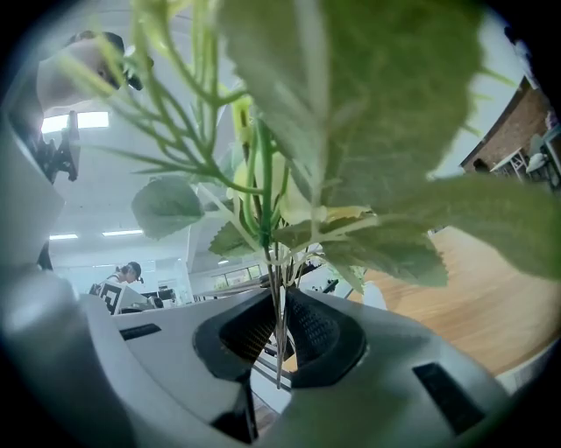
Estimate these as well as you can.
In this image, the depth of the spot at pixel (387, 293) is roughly 40.6 centimetres.
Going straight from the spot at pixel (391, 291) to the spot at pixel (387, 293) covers 1.7 centimetres.
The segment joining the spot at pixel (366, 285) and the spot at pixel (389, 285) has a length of 26.4 centimetres.
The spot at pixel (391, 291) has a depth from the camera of 40.3 centimetres.
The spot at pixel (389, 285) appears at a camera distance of 45.4 centimetres.
